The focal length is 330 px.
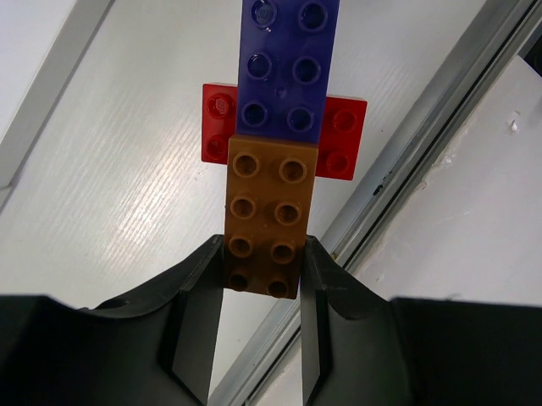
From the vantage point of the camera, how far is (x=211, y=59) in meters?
0.25

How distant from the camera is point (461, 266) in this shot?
31.5cm

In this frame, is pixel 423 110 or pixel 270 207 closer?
pixel 270 207

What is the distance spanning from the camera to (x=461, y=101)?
28.2 cm

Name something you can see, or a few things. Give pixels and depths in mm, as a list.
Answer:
- red brick (343, 139): 131 mm
- metal rail (407, 168): 290 mm
- blue-purple brick (284, 67): 112 mm

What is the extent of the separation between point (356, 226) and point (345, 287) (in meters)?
0.22

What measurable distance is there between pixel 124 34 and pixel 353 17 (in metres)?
0.17

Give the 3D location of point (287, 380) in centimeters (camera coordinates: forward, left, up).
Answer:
(32.3, -1.6, -17.0)

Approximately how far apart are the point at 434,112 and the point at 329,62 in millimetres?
209

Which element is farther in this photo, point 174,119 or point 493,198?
point 493,198

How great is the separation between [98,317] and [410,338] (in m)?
0.04

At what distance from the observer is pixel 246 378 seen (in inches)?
12.83

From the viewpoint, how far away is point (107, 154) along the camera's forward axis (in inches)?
10.06

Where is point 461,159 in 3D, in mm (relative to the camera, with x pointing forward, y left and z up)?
(286, -165, 41)

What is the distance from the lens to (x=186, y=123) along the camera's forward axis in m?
0.26

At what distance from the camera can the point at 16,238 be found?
0.26 m

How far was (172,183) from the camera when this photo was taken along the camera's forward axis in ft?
0.88

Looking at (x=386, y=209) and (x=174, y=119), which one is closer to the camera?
(x=174, y=119)
